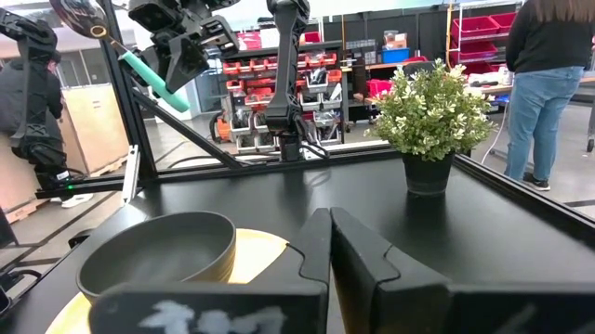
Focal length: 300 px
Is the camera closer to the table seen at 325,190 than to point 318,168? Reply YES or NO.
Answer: YES.
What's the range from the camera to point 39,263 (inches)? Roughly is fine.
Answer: 80 in.
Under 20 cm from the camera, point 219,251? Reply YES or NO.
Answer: NO.
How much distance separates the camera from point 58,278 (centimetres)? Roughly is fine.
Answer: 40 cm.
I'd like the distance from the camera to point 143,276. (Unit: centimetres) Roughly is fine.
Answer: 33 cm.
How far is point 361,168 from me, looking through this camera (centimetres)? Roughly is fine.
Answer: 67 cm.
